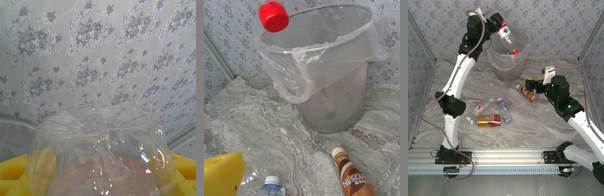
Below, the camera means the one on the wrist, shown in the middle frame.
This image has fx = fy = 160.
What's the approach-axis offset to the brown Nescafe bottle at (352, 180) from the fingertips?
(A) 2.7 inches (B) 5.6 inches
(B)
How much do the fingers need to go left or right to get in line with the bin at (332, 102)?
(A) left: 1.1 inches (B) right: 1.1 inches
(B)
By how much, and which way, is the brown Nescafe bottle at (352, 180) off to the side of the gripper?
(A) left: 2.4 inches (B) right: 2.4 inches
(B)
How should the TCP move vertically in its camera image, up or down, to point straight at the brown Nescafe bottle at (352, 180)?
(A) up (B) down
(B)
how far till the fingertips are even with the bin at (332, 102)
(A) 10.9 inches (B) 23.8 inches
(A)
